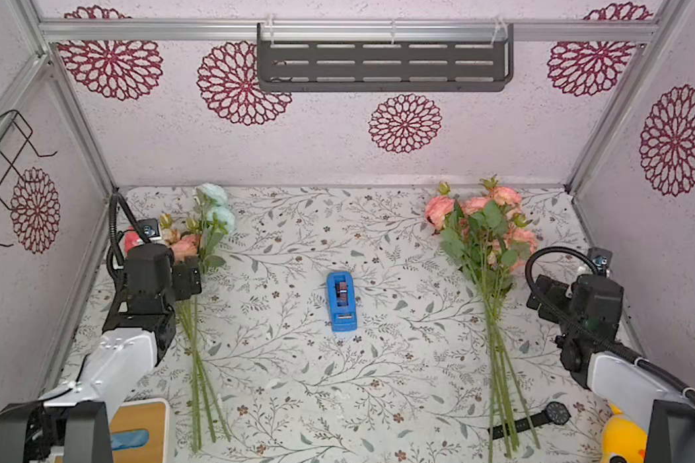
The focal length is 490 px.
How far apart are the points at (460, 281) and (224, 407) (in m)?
0.55
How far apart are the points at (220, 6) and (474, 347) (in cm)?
81.6
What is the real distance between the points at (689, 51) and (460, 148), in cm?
46.7
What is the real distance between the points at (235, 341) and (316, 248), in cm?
28.7
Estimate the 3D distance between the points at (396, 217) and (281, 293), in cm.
34.2
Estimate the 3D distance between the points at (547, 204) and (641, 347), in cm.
37.8
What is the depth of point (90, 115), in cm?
110.5
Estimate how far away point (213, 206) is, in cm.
110.7
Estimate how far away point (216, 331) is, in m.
0.99
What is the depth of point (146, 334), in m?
0.63
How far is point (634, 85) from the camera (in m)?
1.03
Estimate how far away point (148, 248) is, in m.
0.72
